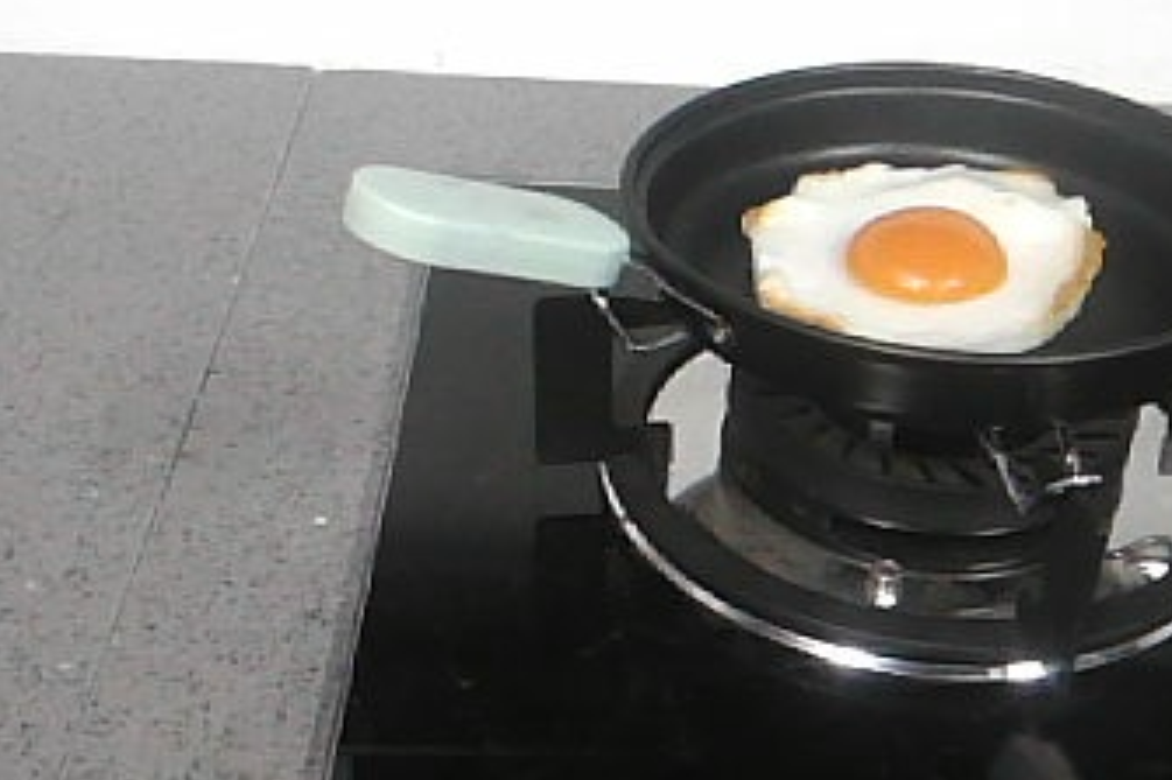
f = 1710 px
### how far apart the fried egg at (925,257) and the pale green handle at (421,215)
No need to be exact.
Around 14 cm.

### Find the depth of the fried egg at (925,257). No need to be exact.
Around 43 cm.

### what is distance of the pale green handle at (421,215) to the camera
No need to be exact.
Around 35 cm.

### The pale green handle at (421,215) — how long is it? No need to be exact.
Around 6 cm.

